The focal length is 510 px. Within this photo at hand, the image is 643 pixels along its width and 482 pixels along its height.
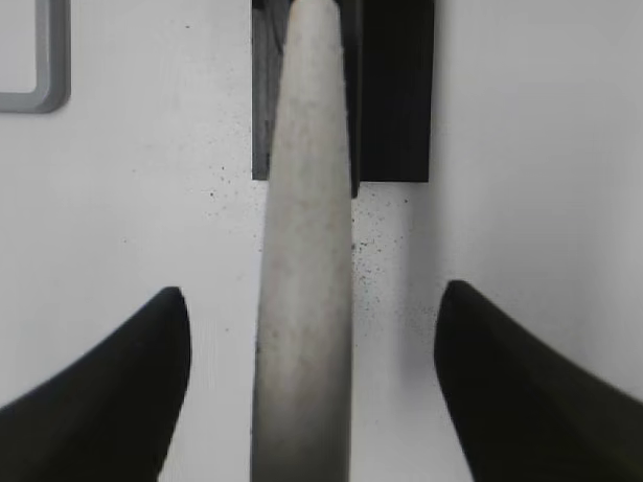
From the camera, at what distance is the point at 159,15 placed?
0.23 m

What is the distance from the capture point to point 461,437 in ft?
0.36

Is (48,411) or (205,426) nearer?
(48,411)

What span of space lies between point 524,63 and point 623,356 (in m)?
0.14

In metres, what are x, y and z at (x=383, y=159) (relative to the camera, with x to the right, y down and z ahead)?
(0.027, -0.036, 0.225)

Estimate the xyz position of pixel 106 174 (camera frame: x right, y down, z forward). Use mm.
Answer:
(-101, -32, 241)

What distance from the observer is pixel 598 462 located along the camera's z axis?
2.31 inches

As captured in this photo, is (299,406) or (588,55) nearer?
(299,406)

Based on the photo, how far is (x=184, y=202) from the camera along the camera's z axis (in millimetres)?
240

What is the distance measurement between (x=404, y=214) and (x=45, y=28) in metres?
0.18

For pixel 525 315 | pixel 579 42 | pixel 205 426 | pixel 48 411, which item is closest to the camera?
pixel 48 411

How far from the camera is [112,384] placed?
0.08 m

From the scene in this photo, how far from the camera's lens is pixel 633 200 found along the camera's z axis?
223 mm

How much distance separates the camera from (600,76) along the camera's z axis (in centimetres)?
21.6

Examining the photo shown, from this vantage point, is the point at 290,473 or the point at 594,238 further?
the point at 594,238

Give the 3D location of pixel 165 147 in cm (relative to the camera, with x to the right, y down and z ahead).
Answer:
(-7.2, -4.3, 23.7)

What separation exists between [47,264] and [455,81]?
0.685 feet

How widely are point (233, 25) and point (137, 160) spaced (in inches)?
2.99

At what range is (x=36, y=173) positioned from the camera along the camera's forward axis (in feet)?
0.80

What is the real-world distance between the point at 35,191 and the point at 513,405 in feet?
0.78

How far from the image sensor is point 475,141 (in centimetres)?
22.5

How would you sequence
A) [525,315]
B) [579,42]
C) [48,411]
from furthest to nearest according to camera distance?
[525,315]
[579,42]
[48,411]

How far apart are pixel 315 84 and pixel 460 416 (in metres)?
0.07
